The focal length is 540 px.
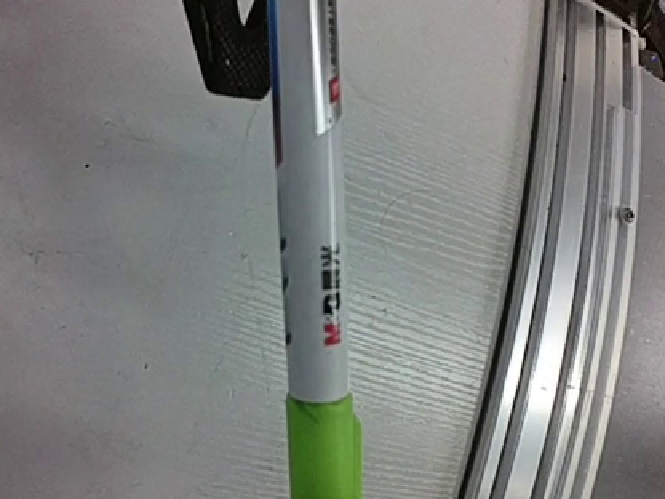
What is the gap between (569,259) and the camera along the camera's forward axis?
316mm

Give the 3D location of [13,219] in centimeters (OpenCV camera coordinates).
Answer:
(-15.5, -1.5, 23.3)

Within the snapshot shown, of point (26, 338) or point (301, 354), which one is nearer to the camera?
point (301, 354)

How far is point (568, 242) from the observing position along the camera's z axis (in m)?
0.317

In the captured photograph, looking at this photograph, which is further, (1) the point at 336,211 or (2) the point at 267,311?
(2) the point at 267,311

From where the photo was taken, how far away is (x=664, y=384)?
0.331 m

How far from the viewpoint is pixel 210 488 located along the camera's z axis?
0.241 metres

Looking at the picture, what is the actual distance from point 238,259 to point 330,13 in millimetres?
201

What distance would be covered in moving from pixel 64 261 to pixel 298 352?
0.201 m

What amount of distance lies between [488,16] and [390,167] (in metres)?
0.145

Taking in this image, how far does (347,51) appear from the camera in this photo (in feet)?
0.995

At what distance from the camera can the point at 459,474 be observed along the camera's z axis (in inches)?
11.09

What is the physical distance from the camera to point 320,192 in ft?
0.249

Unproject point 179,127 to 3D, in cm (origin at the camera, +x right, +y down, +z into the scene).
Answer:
(-7.8, -6.3, 26.7)

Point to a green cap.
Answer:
(320, 495)

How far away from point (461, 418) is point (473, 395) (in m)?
0.015

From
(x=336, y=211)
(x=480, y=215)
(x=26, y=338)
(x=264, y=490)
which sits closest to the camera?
(x=336, y=211)

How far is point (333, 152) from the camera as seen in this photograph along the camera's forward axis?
0.076m

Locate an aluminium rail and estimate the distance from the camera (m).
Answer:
(576, 327), 0.310 m
